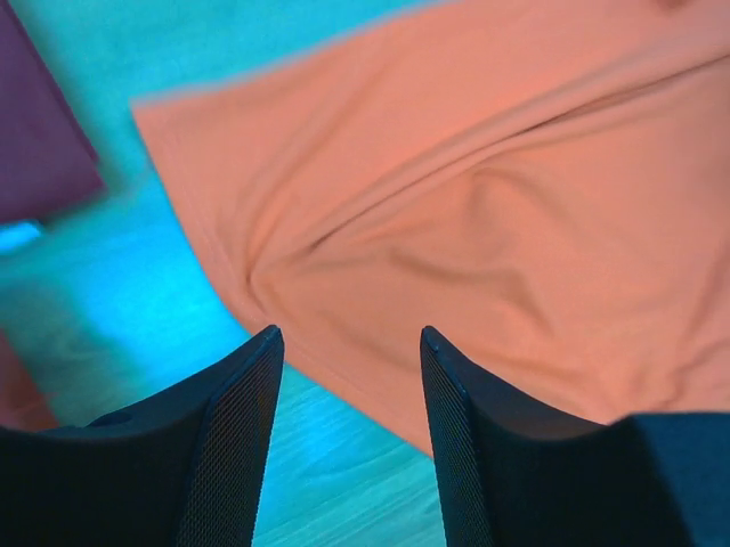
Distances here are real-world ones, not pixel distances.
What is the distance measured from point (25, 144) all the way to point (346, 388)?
0.790ft

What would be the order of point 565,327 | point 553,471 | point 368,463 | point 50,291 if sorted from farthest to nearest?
point 565,327 → point 368,463 → point 50,291 → point 553,471

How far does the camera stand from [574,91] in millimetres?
356

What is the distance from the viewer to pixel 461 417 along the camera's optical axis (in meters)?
0.083

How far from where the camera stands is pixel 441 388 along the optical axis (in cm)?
10.4

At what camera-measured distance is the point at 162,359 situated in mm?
294

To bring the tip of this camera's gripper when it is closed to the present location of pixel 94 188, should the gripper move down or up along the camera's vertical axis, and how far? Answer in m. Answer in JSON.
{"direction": "up", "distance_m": 0.072}

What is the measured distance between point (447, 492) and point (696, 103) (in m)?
0.434

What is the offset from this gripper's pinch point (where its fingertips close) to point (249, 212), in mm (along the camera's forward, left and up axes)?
(156, 75, 64)

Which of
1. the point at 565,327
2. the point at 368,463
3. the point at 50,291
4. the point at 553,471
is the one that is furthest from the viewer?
the point at 565,327

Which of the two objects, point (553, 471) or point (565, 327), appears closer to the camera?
point (553, 471)

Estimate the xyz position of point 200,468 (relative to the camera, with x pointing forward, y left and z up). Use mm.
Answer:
(77, 29, -33)

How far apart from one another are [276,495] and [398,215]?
0.704 ft

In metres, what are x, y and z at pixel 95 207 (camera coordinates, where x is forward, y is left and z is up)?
(0.287, 0.177, 0.046)

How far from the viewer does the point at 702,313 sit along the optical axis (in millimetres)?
379

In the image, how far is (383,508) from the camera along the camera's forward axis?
12.70 inches

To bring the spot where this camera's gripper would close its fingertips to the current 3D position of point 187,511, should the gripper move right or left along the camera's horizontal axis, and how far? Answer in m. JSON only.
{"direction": "left", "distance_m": 0.023}

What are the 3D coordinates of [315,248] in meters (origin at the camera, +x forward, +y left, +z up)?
(0.314, 0.037, 0.021)

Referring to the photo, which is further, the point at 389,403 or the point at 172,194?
the point at 389,403

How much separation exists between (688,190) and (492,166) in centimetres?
18.3

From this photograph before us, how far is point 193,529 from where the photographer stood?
7.6 cm

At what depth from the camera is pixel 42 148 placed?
24.3 centimetres

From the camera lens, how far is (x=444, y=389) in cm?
10.1

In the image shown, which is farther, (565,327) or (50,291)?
(565,327)

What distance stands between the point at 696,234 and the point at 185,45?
43.0 cm

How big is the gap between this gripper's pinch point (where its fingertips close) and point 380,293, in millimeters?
175

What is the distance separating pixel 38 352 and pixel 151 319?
70mm
